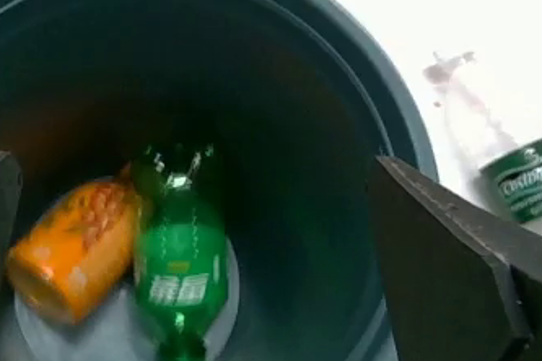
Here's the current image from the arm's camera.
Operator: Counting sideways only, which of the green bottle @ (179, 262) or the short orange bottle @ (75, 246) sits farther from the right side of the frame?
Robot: The short orange bottle.
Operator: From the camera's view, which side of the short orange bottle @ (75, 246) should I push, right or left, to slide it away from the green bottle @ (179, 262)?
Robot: Right.
